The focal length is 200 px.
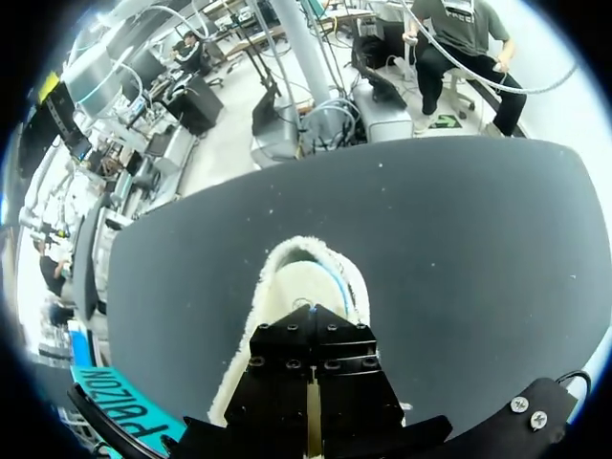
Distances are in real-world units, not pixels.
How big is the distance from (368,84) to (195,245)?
1105 millimetres

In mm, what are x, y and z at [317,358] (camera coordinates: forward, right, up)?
(73, 3, -51)

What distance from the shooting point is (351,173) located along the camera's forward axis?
0.653 feet

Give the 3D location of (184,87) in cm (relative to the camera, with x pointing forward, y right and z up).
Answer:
(119.4, -116.7, 135.0)

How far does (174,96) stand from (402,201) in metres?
2.166

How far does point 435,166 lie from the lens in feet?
0.570

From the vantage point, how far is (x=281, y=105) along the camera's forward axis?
93.6cm

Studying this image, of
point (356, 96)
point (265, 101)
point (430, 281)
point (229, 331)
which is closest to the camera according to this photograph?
point (430, 281)

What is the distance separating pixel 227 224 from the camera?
0.227 m

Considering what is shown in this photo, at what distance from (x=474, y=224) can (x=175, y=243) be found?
0.371 meters

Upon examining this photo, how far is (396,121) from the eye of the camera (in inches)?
28.37

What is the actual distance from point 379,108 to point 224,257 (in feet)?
2.992

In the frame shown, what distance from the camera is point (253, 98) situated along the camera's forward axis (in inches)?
64.39

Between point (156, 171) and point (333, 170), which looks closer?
point (333, 170)

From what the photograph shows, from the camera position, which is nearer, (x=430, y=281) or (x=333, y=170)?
(x=430, y=281)

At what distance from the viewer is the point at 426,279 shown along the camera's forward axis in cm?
14.7

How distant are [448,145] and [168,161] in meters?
1.923

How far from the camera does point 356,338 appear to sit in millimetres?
75

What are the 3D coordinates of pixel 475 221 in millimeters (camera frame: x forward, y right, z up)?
(145, 156, 13)

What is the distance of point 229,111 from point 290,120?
1312mm

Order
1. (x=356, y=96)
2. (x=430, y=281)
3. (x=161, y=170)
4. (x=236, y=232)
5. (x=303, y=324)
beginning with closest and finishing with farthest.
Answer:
(x=303, y=324), (x=430, y=281), (x=236, y=232), (x=356, y=96), (x=161, y=170)

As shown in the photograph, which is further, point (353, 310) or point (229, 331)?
point (229, 331)

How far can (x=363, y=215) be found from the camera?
0.181 m
